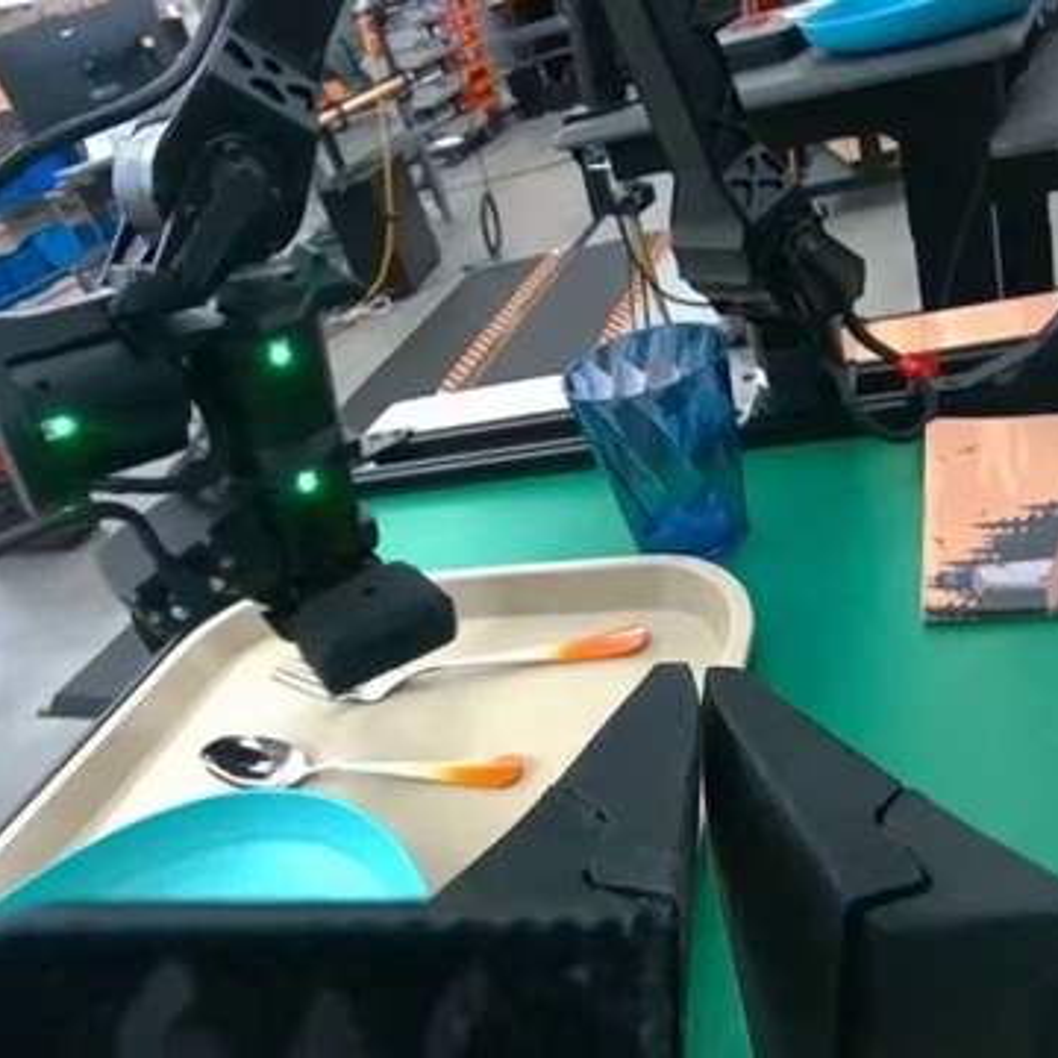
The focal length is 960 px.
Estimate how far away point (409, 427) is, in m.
0.80
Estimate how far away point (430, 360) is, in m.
3.68
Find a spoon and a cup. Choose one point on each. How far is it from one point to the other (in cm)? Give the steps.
Spoon: pixel (248, 759), depth: about 48.2 cm
Cup: pixel (621, 407), depth: about 48.0 cm
Gap across the image: about 26.0 cm
Depth gap = 48.2 - 48.0 = 0.2 cm
Total distance = sqrt(gap across the image^2 + depth gap^2) = sqrt(26.0^2 + 0.2^2) = 26.0 cm
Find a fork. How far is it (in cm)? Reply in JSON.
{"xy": [609, 645], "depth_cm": 48.2}
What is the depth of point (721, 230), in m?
0.52
